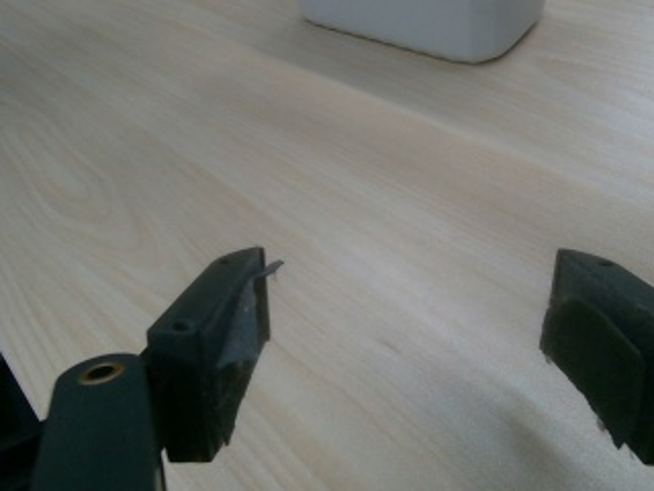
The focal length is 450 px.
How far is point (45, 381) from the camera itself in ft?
0.581

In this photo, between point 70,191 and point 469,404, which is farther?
point 70,191

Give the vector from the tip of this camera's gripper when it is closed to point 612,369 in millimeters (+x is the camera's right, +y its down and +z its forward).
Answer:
(30, 15, -40)

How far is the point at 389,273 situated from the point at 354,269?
0.54 inches

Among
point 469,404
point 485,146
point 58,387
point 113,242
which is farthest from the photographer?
point 113,242

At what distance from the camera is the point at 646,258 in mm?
141

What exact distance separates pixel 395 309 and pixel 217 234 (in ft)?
0.287

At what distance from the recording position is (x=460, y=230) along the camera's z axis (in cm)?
16.6

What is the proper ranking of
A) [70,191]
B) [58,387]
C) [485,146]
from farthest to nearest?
[70,191]
[485,146]
[58,387]

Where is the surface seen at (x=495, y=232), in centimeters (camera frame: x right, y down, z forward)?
(6.4, -0.5, 16.2)

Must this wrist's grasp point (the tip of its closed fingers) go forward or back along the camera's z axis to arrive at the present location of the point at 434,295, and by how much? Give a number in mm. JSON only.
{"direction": "forward", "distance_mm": 43}

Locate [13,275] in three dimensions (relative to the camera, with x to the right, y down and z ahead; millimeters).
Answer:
(-143, 14, 216)

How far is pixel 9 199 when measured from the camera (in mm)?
250

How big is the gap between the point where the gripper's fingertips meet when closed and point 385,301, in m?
0.049

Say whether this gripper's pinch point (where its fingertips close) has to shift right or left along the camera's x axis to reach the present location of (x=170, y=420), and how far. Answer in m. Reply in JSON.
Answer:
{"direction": "left", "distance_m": 0.043}

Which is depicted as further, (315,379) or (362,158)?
(362,158)

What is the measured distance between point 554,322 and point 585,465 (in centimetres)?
5.6

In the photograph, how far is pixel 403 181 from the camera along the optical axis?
0.616 ft

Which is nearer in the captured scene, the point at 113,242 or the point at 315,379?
the point at 315,379

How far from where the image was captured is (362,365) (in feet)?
0.482

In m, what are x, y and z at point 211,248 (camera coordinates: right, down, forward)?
(-0.048, 0.001, 0.194)

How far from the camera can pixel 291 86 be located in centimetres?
24.6

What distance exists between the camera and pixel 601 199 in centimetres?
15.8

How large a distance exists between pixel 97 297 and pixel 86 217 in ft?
0.167

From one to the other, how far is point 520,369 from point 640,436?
0.068 meters

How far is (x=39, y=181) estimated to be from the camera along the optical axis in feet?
0.830

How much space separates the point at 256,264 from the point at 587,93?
7.05 inches
